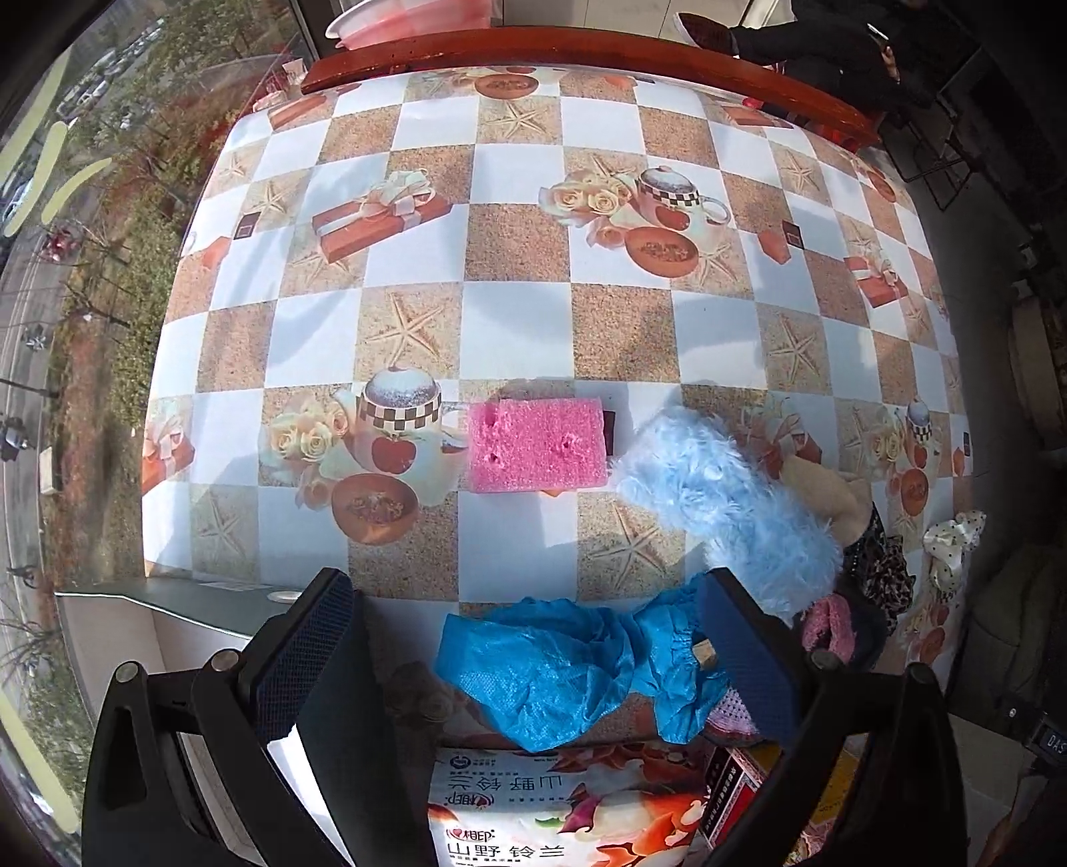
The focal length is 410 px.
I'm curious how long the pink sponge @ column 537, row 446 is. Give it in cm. I make the pink sponge @ column 537, row 446 about 6.9 cm.
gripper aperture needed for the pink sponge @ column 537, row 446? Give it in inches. Roughly 1.8 in.
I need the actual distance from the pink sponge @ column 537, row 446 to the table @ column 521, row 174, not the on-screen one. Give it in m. The distance is about 0.195 m.
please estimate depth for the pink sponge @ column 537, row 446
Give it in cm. I'd estimate 20.3 cm.
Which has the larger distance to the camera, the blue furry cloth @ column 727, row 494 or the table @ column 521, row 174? The table is more distant.
